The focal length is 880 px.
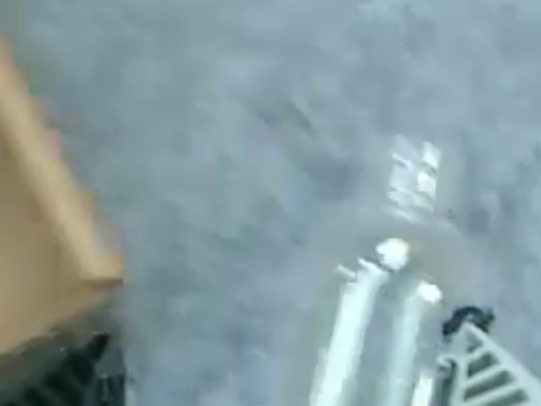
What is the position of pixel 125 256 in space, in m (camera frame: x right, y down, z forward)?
(-0.037, 0.014, 0.223)

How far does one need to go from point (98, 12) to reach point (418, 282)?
0.106 meters

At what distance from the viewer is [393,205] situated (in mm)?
227

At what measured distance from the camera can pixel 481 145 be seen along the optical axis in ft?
0.747

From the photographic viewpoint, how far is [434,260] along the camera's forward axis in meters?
0.227

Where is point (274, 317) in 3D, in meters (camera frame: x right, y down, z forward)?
(0.001, 0.029, 0.225)

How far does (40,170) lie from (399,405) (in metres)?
0.108

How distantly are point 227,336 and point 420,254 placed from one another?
5.2 cm

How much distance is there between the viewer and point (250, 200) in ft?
0.738

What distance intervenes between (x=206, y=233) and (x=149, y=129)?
0.030 metres

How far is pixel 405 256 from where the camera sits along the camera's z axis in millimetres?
227

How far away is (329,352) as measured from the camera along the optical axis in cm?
22.5

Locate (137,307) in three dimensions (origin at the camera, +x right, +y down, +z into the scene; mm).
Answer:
(-34, 27, 223)

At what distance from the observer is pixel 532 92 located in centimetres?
22.8

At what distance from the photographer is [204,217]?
0.224 m

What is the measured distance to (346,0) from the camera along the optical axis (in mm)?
226
